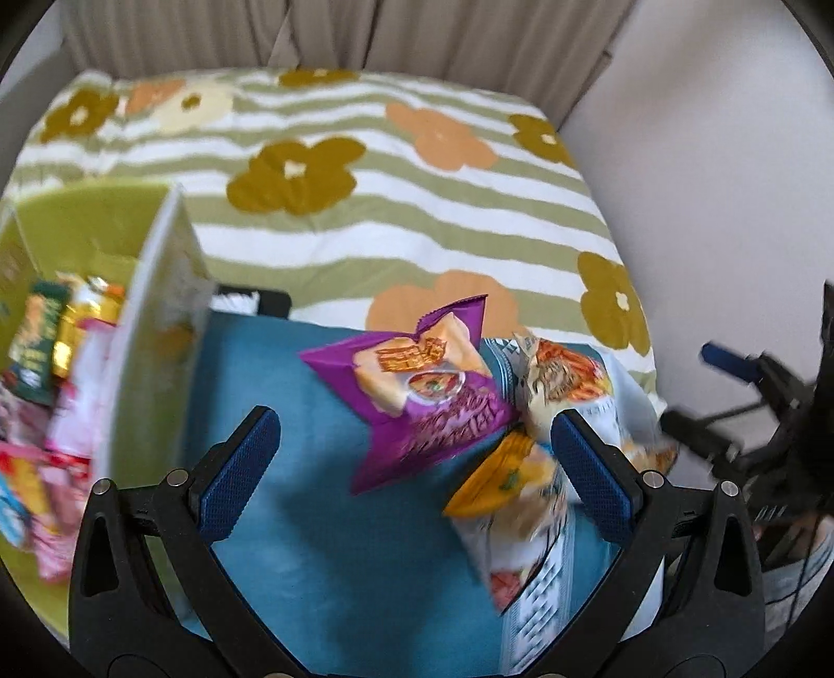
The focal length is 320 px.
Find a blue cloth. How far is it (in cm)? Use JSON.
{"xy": [366, 584], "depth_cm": 17.5}
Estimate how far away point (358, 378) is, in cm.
18.0
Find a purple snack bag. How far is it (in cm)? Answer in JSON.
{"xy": [424, 389], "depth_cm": 17.7}
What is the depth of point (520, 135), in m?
0.816
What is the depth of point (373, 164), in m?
0.559
